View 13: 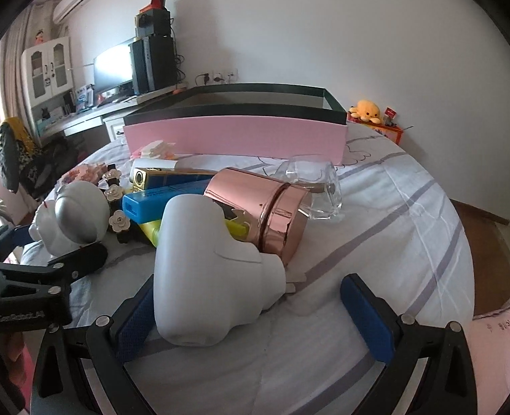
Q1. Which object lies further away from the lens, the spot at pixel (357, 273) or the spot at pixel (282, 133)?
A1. the spot at pixel (282, 133)

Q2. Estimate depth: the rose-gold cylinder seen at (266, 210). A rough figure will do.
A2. 10cm

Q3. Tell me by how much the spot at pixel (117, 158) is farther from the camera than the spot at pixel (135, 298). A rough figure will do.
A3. 17cm

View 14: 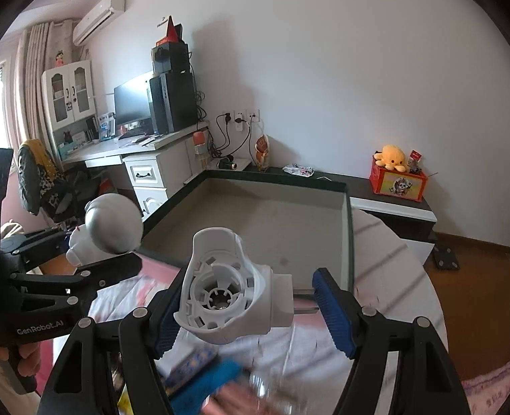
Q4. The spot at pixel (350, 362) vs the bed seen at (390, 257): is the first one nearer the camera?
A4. yes

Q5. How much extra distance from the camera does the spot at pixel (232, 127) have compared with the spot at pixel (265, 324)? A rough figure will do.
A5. 121cm

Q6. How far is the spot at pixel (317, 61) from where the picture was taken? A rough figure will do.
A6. 92cm

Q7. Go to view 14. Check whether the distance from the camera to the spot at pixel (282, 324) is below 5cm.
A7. no

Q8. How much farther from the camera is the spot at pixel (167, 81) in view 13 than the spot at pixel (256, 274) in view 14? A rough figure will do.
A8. 96cm

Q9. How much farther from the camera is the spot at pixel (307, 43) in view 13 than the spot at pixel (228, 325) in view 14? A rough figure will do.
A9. 86cm

